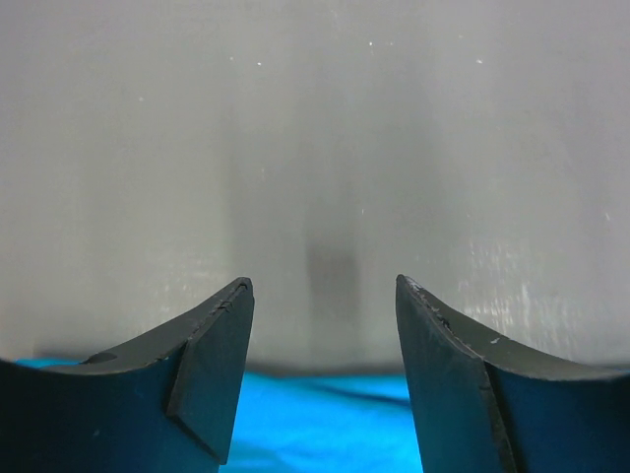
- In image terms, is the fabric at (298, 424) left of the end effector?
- Yes
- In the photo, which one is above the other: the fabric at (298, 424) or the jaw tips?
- The jaw tips
